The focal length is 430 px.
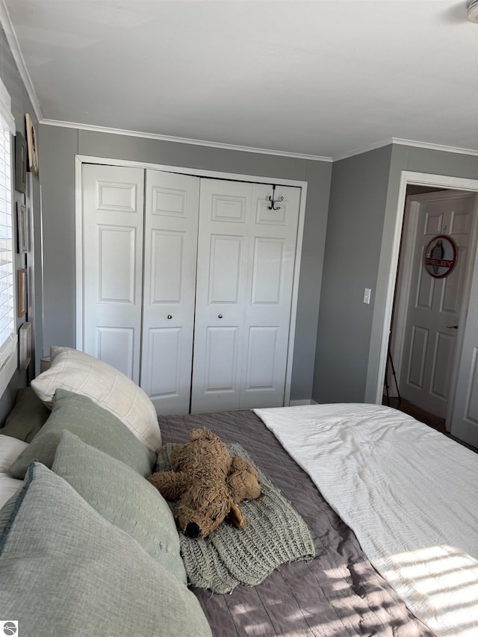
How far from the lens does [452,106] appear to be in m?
2.37

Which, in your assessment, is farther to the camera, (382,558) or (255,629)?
(382,558)

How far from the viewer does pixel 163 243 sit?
3.54m

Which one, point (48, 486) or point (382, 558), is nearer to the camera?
point (48, 486)

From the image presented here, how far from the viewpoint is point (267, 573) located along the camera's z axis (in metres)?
1.18

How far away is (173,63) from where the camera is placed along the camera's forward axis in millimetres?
2047

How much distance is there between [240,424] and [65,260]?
2.01 meters

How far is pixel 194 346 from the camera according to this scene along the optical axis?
12.4 ft

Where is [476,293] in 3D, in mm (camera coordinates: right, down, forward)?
(1916, -204, 3484)

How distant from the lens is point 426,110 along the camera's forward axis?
97.2 inches

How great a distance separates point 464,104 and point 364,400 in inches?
82.9

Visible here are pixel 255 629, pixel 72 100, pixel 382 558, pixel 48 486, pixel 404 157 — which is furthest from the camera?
pixel 404 157

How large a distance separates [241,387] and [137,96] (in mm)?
2511

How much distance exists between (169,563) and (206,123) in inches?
108

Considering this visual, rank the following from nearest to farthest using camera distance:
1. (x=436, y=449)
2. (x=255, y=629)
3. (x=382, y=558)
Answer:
1. (x=255, y=629)
2. (x=382, y=558)
3. (x=436, y=449)

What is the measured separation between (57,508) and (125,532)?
0.20 meters

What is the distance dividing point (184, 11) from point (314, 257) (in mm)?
2636

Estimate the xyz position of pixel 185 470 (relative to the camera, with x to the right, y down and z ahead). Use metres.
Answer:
(-0.18, 0.51, 1.45)

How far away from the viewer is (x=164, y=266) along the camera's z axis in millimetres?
3580

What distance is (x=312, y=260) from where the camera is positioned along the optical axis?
4.00 metres

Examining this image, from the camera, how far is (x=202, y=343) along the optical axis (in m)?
3.80

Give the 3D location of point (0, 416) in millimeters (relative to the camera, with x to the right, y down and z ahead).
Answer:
(-910, 373, 1649)

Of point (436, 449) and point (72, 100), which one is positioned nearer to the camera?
point (436, 449)
